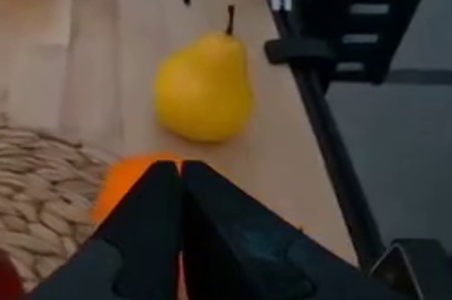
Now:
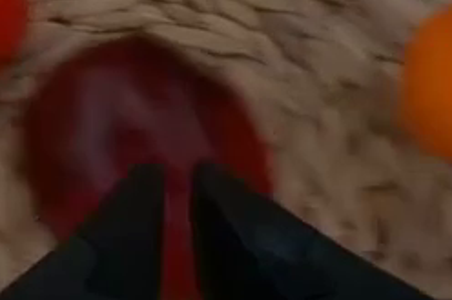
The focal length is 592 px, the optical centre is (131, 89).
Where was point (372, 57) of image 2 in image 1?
hidden
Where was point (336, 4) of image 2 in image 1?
hidden
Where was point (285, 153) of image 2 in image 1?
out of view
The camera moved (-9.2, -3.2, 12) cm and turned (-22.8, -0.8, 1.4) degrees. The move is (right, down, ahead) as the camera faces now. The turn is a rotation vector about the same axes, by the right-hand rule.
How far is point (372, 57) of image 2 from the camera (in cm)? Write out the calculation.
Match in image 1: hidden, so can't triangulate
Depth ≈ 26.0 cm
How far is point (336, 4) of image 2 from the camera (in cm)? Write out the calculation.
Match in image 1: hidden, so can't triangulate
Depth ≈ 27.1 cm
